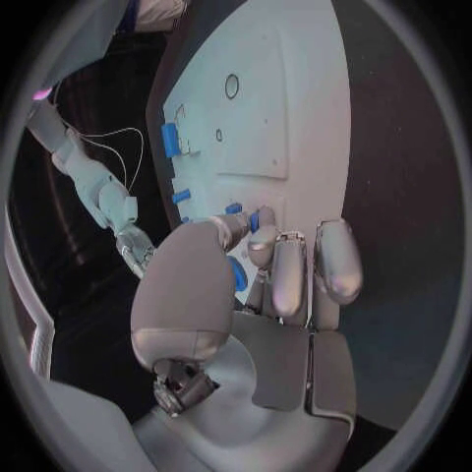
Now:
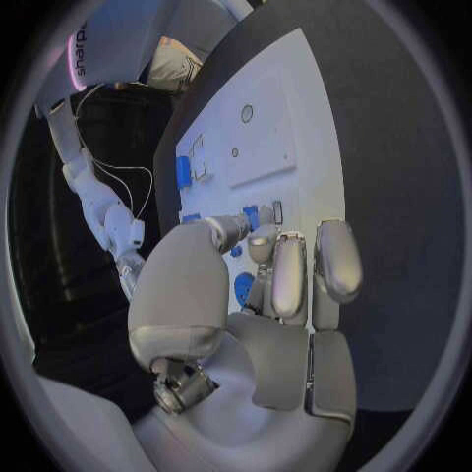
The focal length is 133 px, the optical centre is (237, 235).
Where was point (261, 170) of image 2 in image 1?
[246, 168]
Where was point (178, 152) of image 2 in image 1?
[166, 115]
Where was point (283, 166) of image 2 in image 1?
[271, 173]
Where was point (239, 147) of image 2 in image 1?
[223, 129]
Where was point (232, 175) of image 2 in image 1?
[217, 161]
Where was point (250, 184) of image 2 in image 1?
[236, 176]
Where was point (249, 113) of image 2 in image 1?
[234, 87]
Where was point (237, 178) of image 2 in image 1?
[222, 166]
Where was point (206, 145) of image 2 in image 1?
[189, 118]
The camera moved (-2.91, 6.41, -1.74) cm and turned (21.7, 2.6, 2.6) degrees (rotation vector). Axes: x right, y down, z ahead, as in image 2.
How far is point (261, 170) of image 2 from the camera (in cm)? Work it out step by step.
In image 1: (246, 168)
Lens distortion: too large to triangulate
Depth: about 16.4 cm
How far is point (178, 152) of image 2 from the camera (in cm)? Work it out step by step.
In image 1: (166, 115)
Lens distortion: too large to triangulate
Depth: about 32.8 cm
